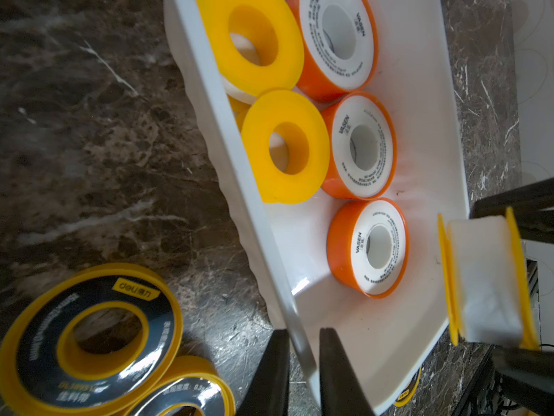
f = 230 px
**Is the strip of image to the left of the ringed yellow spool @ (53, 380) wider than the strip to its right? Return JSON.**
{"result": "no"}

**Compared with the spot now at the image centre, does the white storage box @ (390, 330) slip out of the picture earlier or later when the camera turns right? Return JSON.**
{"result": "later"}

